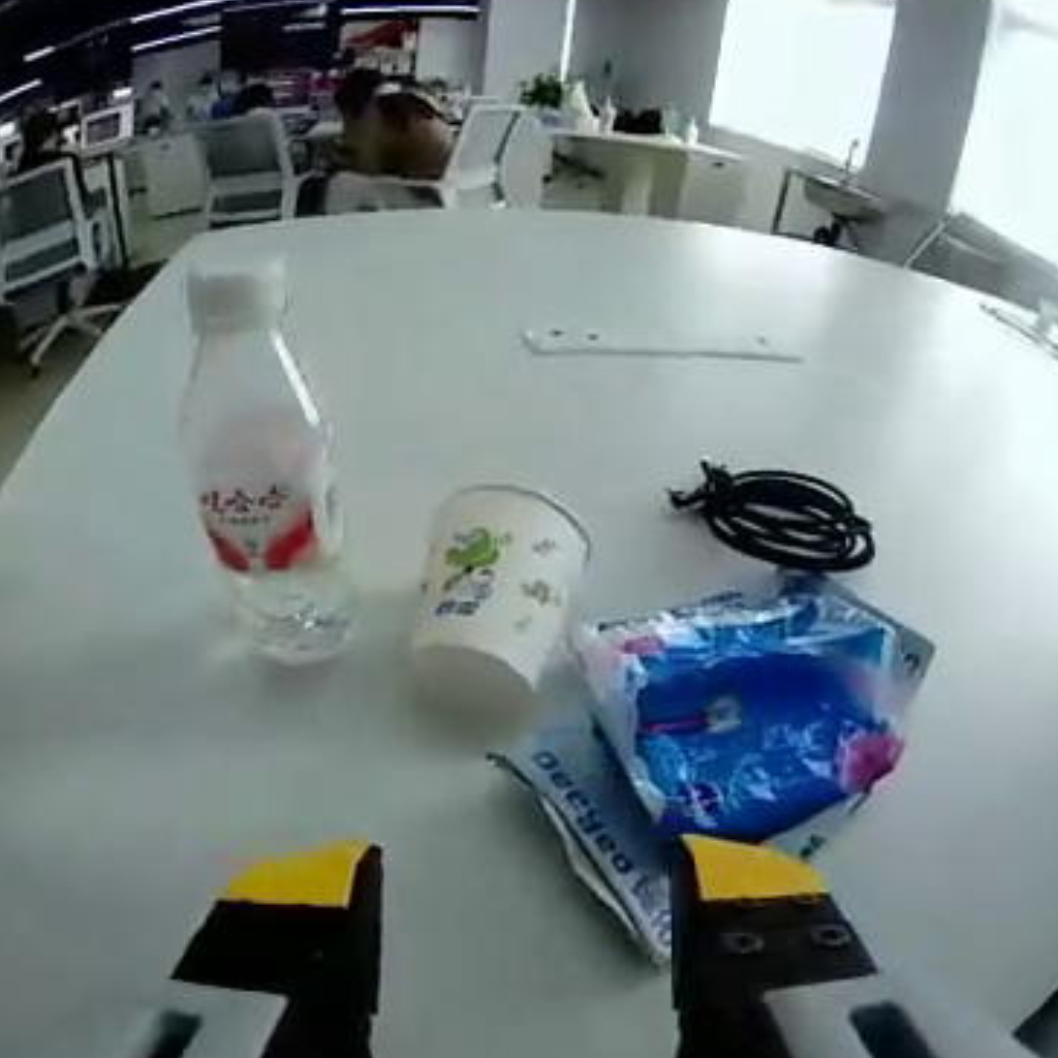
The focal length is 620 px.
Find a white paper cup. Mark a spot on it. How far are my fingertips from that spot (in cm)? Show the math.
Where the fingertips would meet: pixel (515, 816), depth ≈ 12.4 cm
White paper cup: pixel (504, 562), depth ≈ 24.2 cm
Forward = object depth − fingertip depth = 24.2 − 12.4 = 11.8 cm
Right of the fingertips ≈ -0.7 cm
Down from the fingertips ≈ -5.7 cm
Total distance = √(forward² + right² + down²) = √(11.8² + (-0.7)² + (-5.7)²) = 13.1 cm
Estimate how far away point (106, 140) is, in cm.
199.2
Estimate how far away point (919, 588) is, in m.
0.34
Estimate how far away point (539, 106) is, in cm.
275.6
